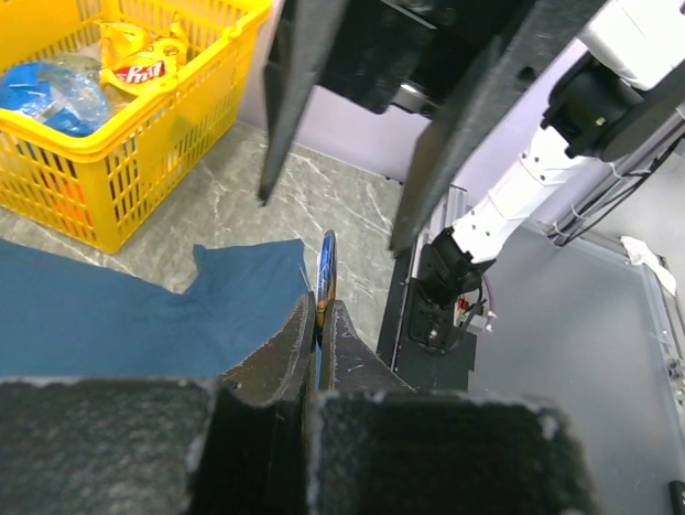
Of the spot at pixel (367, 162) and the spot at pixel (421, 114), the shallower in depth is the spot at pixel (421, 114).
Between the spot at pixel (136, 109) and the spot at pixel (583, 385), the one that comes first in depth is the spot at pixel (136, 109).
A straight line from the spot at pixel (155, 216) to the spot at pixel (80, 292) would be 16 cm long.
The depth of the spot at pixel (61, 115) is 53 cm.
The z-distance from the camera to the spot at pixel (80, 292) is 57 cm.
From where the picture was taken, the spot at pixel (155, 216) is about 67 cm away.
